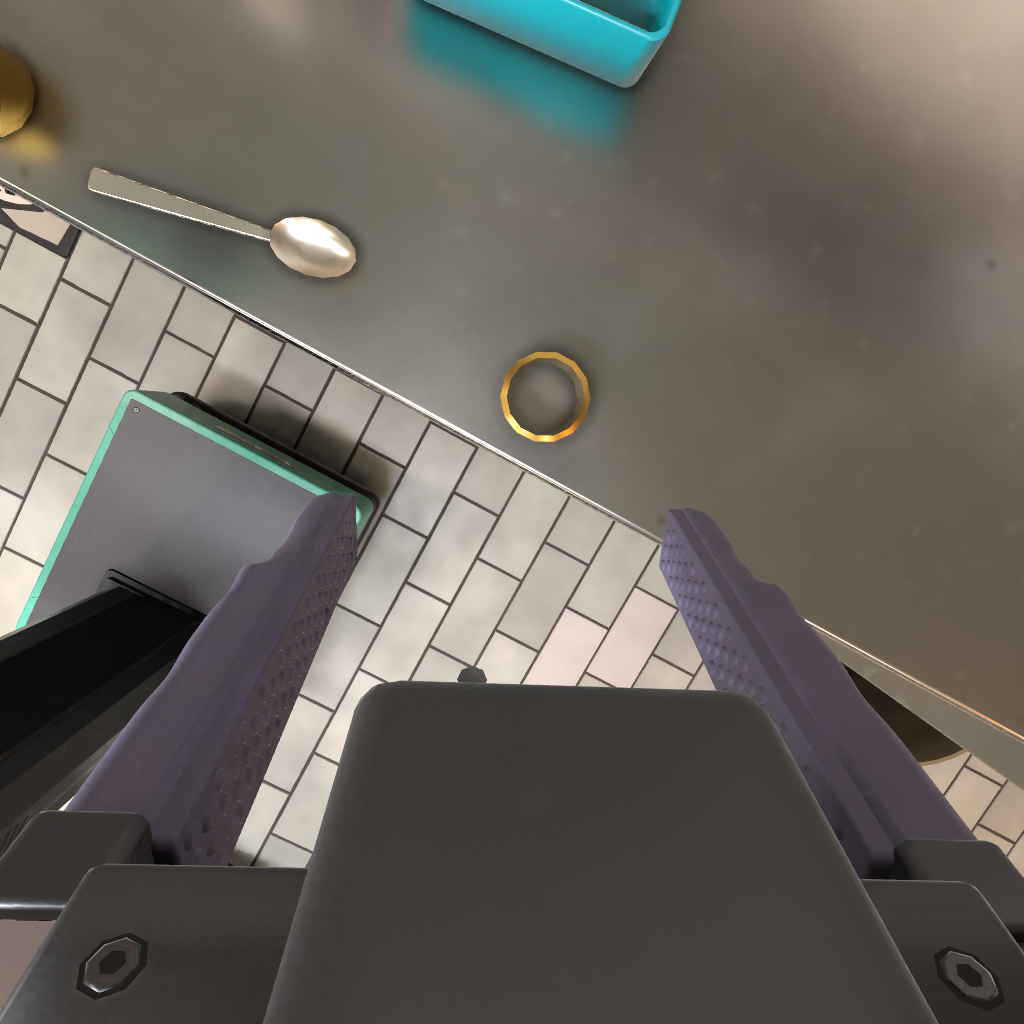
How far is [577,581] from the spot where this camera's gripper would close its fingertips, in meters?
1.136

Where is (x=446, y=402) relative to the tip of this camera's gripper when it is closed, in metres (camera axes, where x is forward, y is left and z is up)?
(0.178, 0.034, 0.062)

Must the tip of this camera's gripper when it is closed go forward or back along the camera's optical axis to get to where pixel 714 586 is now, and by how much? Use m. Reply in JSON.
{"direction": "back", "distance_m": 0.037}

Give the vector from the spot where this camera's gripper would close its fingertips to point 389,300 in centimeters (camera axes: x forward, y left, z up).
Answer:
(16.9, 6.3, 11.3)

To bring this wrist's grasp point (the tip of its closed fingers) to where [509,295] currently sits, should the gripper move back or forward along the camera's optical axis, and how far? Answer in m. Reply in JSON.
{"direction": "forward", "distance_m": 0.171}

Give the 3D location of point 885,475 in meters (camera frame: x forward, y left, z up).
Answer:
(0.358, -0.203, 0.020)

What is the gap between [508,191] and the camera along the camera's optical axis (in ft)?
1.089

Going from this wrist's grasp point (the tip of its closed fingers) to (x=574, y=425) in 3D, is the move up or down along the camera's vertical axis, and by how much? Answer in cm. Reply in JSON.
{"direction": "up", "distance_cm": 4.7}

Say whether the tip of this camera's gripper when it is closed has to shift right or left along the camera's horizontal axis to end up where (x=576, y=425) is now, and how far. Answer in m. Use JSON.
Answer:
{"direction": "right", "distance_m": 0.032}

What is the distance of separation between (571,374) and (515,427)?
42mm

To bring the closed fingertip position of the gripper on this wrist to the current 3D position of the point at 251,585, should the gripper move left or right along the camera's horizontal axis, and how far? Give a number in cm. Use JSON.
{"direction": "left", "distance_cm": 4.8}

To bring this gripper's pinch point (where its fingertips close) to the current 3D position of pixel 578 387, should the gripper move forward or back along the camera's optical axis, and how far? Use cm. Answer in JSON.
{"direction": "forward", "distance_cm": 16.6}

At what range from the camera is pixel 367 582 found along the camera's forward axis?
1.278 m

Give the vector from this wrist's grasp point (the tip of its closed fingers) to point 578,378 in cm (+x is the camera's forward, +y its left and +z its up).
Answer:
(15.4, -3.3, 7.0)

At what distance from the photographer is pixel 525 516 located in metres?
1.268

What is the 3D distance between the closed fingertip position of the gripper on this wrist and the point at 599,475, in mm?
193

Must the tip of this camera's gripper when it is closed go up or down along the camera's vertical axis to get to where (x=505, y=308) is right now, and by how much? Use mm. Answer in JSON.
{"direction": "up", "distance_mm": 110}

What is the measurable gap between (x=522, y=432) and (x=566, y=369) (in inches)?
1.72

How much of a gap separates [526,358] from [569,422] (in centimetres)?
4.2

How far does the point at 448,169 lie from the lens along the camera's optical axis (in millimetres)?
330
